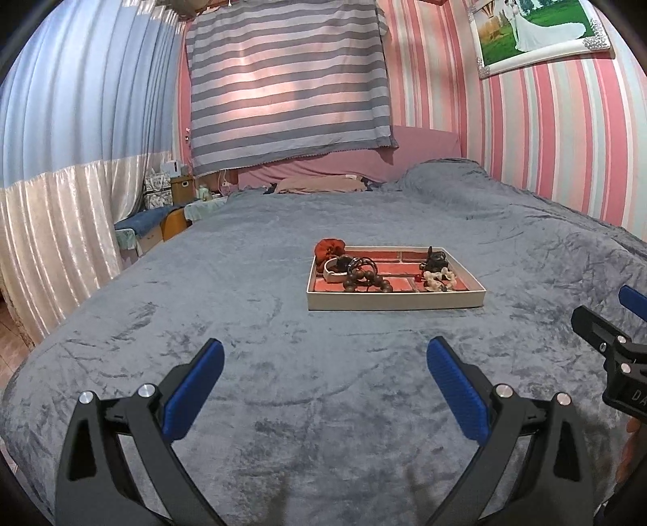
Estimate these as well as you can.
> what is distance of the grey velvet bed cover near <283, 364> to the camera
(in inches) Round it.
12 inches
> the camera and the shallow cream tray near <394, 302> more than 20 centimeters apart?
yes
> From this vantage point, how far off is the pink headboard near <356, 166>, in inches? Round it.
76 inches
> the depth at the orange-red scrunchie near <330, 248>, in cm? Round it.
57 centimeters
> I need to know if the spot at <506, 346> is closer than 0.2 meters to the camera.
no
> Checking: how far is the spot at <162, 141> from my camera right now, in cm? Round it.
184 centimeters
